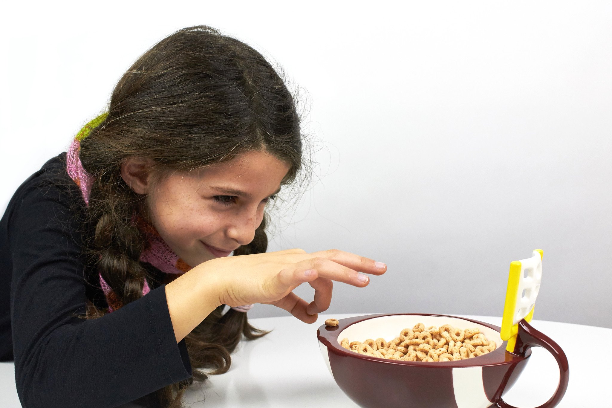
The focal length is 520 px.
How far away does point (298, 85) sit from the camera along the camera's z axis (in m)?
1.42

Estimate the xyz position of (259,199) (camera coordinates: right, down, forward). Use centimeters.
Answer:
(-8, -1, 84)

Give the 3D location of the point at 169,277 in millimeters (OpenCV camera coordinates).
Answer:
(-292, 157, 1114)

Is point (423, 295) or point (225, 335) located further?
point (423, 295)

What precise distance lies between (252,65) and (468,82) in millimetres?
846

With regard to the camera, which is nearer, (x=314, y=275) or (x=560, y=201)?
(x=314, y=275)

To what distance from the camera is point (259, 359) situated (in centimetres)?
89

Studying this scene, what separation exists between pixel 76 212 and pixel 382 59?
1.00m

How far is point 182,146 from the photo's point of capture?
81 cm

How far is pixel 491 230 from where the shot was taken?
1.57 m

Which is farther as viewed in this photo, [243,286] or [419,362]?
[243,286]

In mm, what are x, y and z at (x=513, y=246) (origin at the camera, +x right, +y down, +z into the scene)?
(620, 127, 1564)

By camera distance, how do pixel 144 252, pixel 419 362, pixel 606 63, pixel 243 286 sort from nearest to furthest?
pixel 419 362, pixel 243 286, pixel 144 252, pixel 606 63

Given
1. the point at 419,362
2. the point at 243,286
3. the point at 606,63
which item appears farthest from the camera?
the point at 606,63

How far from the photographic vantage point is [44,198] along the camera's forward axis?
0.82 meters

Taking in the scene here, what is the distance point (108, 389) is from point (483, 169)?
1241 mm

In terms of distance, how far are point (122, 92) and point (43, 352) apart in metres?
0.42

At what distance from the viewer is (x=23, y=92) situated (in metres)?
1.47

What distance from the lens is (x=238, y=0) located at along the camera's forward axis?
1480mm

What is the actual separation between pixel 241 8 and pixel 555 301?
4.20 ft

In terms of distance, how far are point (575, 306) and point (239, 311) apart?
1.12m

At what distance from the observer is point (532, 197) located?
1540 mm

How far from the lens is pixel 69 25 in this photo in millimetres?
1448
